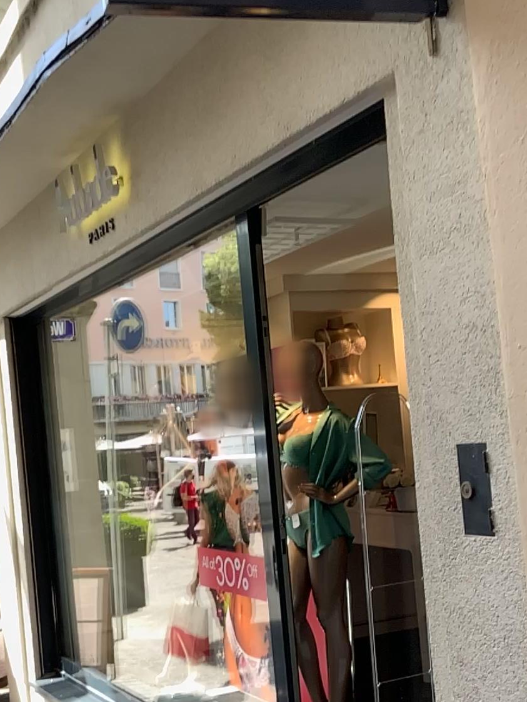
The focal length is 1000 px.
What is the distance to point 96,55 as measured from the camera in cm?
331

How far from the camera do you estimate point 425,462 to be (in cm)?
240

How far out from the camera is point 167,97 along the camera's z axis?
3706mm

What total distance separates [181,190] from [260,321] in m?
0.55

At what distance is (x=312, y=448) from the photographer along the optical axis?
4085 mm

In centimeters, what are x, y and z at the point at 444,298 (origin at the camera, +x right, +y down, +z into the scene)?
(41, -12, 231)

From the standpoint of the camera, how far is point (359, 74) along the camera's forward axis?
8.58 feet

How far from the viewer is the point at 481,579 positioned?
7.30 feet

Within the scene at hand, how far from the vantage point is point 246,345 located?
11.9 feet

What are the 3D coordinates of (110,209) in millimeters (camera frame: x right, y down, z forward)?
(-616, -568, 4104)

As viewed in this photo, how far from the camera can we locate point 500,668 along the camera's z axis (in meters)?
2.17

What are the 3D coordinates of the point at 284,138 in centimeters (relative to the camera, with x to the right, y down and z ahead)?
(6, -61, 298)

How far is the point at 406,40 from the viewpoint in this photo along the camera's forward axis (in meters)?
2.40

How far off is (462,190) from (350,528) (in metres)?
2.17
